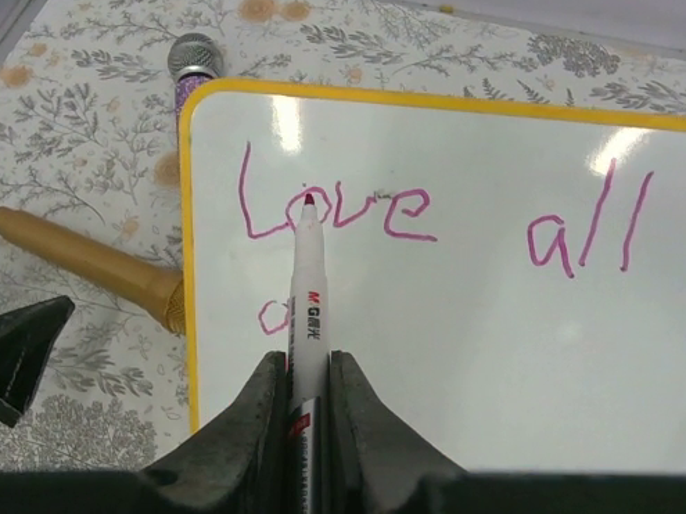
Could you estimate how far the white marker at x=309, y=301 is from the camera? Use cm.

14.9 centimetres

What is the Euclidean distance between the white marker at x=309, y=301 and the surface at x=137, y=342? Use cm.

36.1 centimetres

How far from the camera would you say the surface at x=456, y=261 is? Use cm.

29.4 centimetres

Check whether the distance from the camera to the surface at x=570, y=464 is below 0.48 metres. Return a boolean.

true

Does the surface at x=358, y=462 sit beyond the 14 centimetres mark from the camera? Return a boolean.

false

